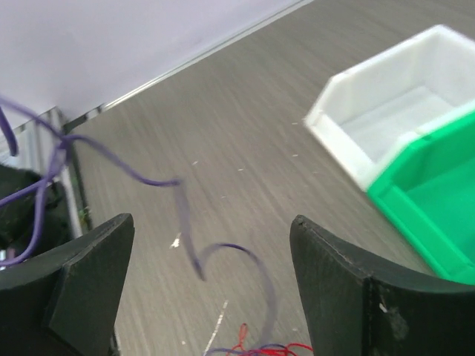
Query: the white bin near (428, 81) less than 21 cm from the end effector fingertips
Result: no
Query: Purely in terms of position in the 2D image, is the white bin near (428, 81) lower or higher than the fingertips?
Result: higher
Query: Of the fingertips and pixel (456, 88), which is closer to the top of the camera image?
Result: pixel (456, 88)
